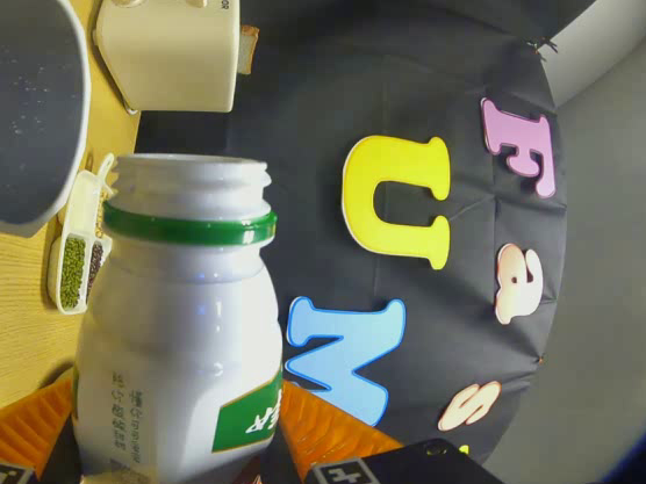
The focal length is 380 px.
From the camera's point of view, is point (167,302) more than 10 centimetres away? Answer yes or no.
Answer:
no
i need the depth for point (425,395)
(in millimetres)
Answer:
862 millimetres.
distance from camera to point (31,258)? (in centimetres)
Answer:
It's 26.4 centimetres away.
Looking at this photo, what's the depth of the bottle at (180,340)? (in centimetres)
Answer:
7.4 centimetres.
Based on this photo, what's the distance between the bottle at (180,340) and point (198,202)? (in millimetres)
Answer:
About 34 millimetres apart.
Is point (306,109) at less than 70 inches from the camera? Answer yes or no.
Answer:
yes
